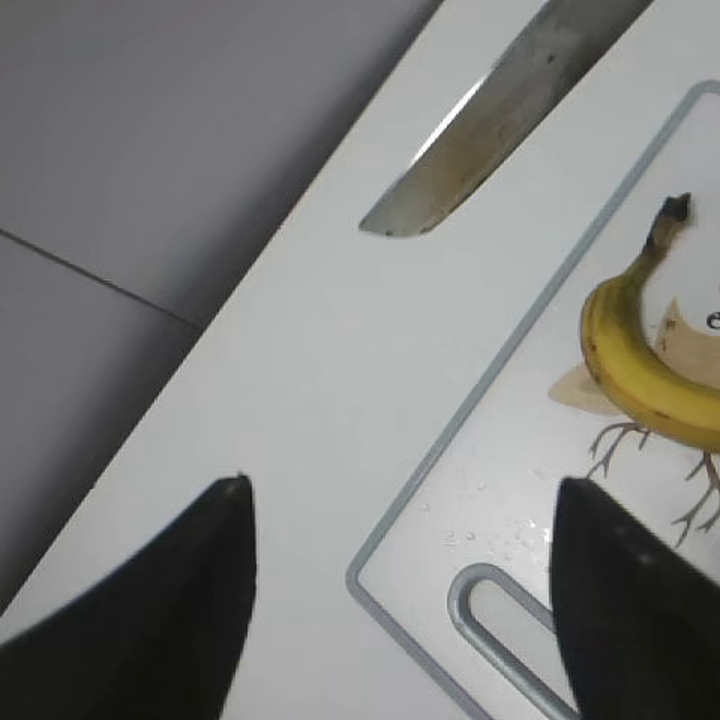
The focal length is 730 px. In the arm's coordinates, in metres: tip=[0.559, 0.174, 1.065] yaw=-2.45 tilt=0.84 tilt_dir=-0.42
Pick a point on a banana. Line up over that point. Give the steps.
Banana: at (707, 419)
Spot straight below the gripper: (652, 597)
Gap right in the picture ≈ 0.038 m
Gap up in the picture ≈ 0.077 m
Picture right, in the arm's axes = (cos(yaw), sin(yaw)) = (cos(-2.45), sin(-2.45)) = (-0.770, -0.638)
Picture up, in the arm's axes = (-sin(yaw), cos(yaw)) = (0.638, -0.770)
Move = gap right * picture right + gap up * picture up = 0.038 * (-0.770, -0.638) + 0.077 * (0.638, -0.770) = (0.020, -0.084) m
Target = tip + move = (0.559, 0.174) + (0.020, -0.084) = (0.579, 0.090) m
Length of the move = sqrt(0.020^2 + (-0.084)^2) = 0.086 m
Lined up before the move (within 0.02 m)? 0.086 >= 0.02, so no
